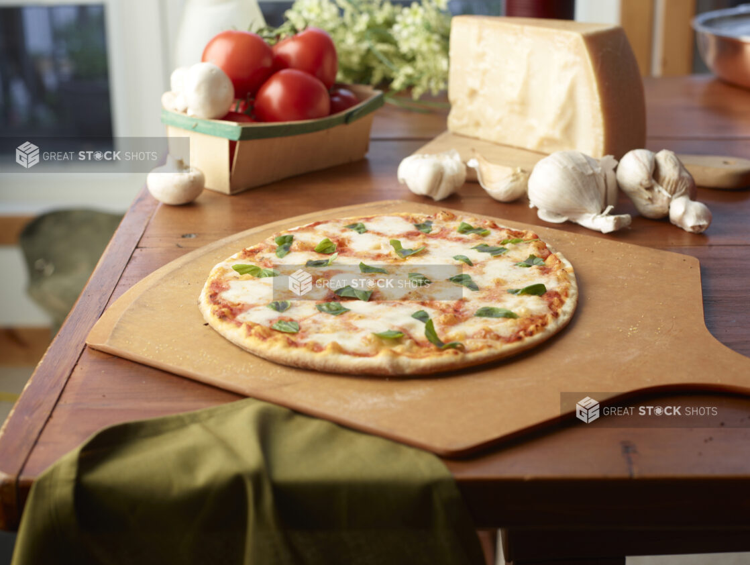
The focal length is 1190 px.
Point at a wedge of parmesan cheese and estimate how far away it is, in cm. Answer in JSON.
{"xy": [545, 84], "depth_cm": 126.6}
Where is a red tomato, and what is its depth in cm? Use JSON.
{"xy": [292, 97], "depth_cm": 124.5}
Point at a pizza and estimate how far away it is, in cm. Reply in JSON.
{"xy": [391, 295], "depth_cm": 96.7}
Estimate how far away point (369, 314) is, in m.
0.94
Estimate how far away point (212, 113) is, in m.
1.20
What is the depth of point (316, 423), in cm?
82.2
